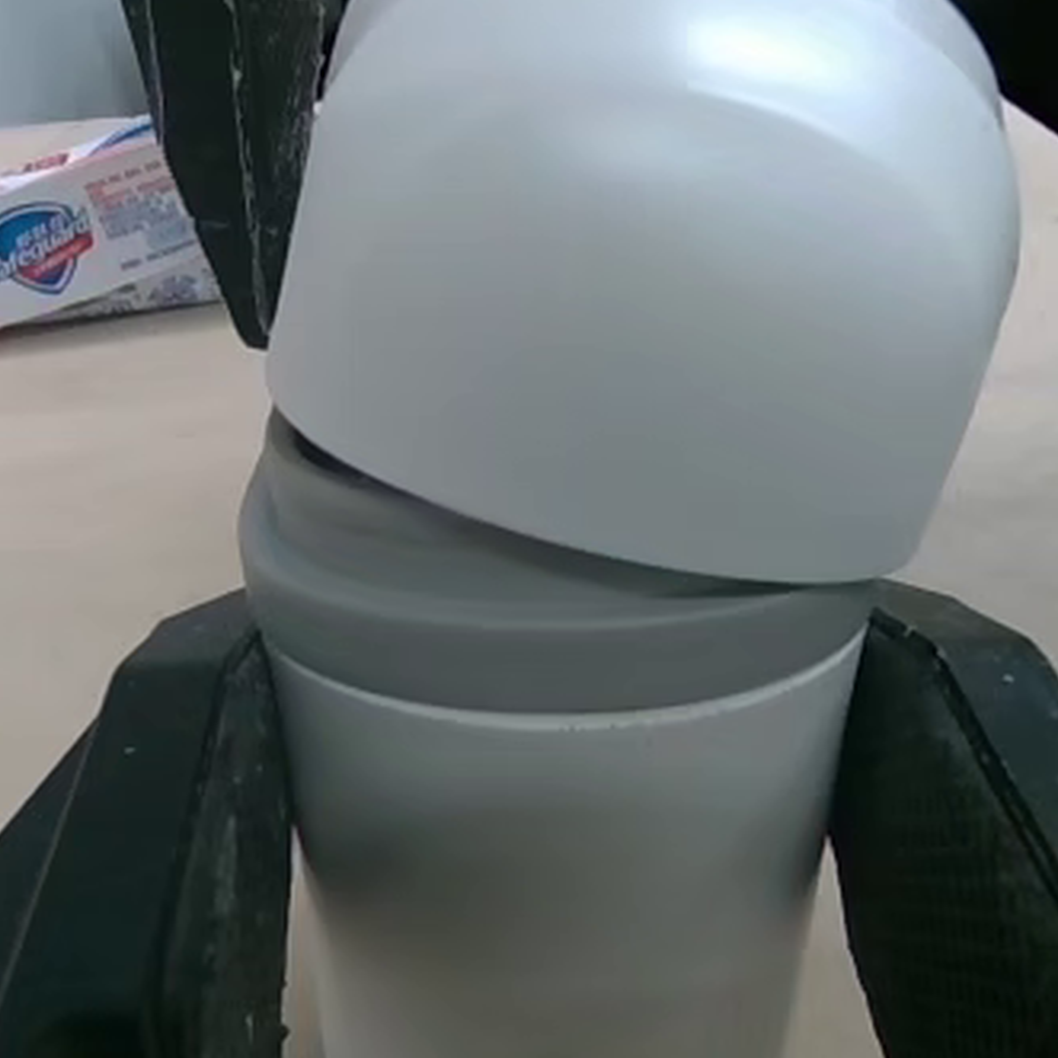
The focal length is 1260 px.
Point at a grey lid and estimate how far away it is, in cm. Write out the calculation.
Pixel: (407, 602)
Edges: (242, 531), (770, 682)
Span in pixels = √((770 − 242)² + (682 − 531)²) = 549 px
Actual span ≈ 3.5 cm
Depth = focal length × actual span / span in pixels = 1260 × 3.5 / 549 = 8.0 cm
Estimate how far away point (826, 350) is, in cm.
6.8
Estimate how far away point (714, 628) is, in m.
0.072
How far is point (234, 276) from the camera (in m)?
0.090
